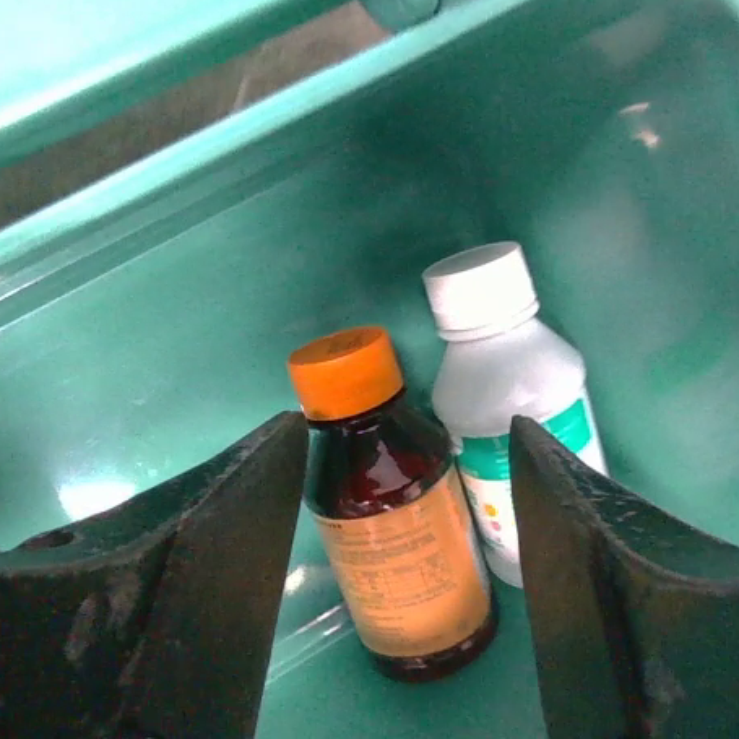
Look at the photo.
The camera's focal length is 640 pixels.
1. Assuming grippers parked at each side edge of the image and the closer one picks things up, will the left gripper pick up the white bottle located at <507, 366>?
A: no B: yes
A
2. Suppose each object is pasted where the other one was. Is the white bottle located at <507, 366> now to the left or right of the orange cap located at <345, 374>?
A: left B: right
A
